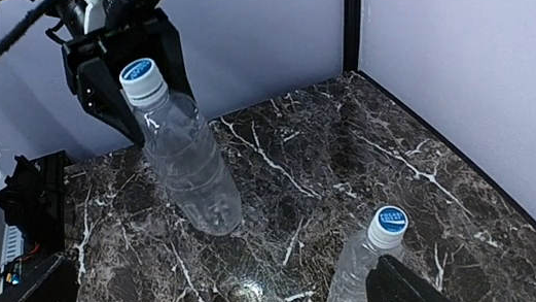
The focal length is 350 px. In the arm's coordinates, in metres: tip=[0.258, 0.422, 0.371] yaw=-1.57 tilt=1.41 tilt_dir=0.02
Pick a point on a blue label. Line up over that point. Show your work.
Blue label: pixel (391, 217)
Where the gripper would land: below the image
Error right in the image ≈ 0.119 m
Error up in the image ≈ 0.108 m
Image right, in the arm's axes = (cos(yaw), sin(yaw)) = (cos(-1.57), sin(-1.57)) = (0.001, -1.000)
Image up, in the arm's axes = (-sin(yaw), cos(yaw)) = (1.000, 0.001)
Move = error right × image right + error up × image up = 0.119 × (0.001, -1.000) + 0.108 × (1.000, 0.001) = (0.108, -0.119) m
Target = tip + move = (0.258, 0.422) + (0.108, -0.119) = (0.366, 0.303) m
Length of the move = √(0.108² + (-0.119)²) = 0.161 m
Lined up before the move (within 0.02 m)? 0.161 ≥ 0.02, so no
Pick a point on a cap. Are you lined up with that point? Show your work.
Cap: pixel (142, 79)
Where the gripper would land: below the image
Error right in the image ≈ -0.061 m
Error up in the image ≈ 0.163 m
Image right, in the arm's axes = (cos(yaw), sin(yaw)) = (cos(-1.57), sin(-1.57)) = (0.001, -1.000)
Image up, in the arm's axes = (-sin(yaw), cos(yaw)) = (1.000, 0.001)
Move = error right × image right + error up × image up = -0.061 × (0.001, -1.000) + 0.163 × (1.000, 0.001) = (0.163, 0.061) m
Target = tip + move = (0.258, 0.422) + (0.163, 0.061) = (0.421, 0.483) m
Length of the move = √(0.163² + 0.061²) = 0.174 m
Lined up (within 0.02 m)? 0.174 ≥ 0.02, so no
